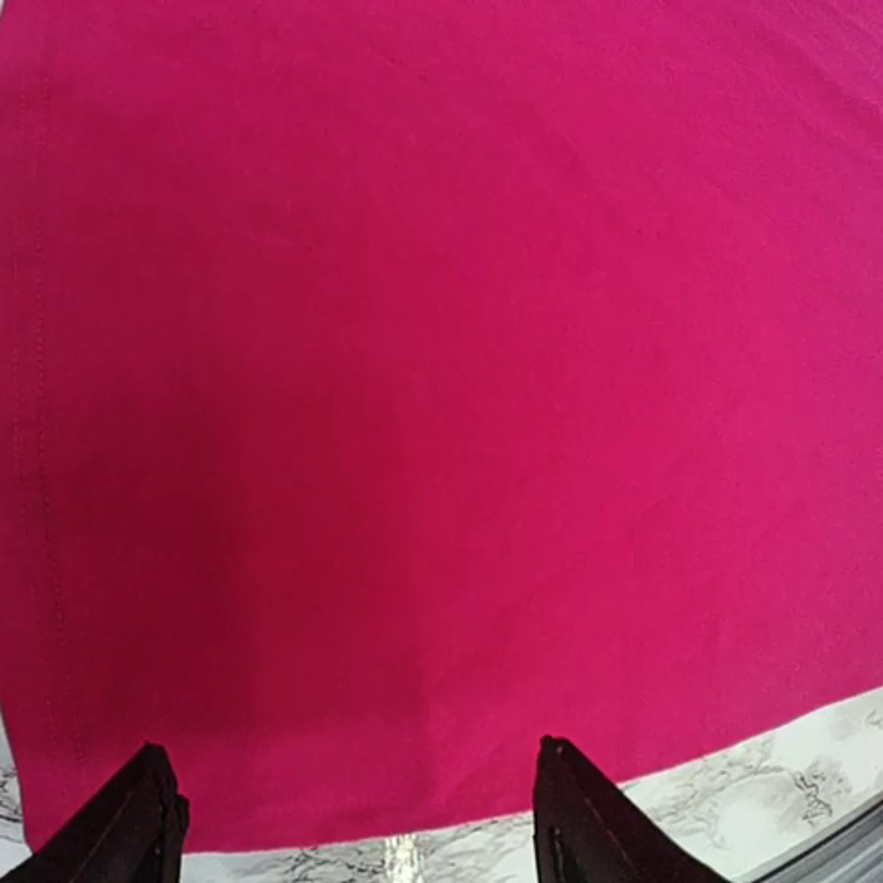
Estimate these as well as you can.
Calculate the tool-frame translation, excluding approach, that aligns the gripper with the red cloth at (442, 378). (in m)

0.022 m right / 0.040 m up

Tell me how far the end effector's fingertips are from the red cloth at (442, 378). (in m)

0.096 m

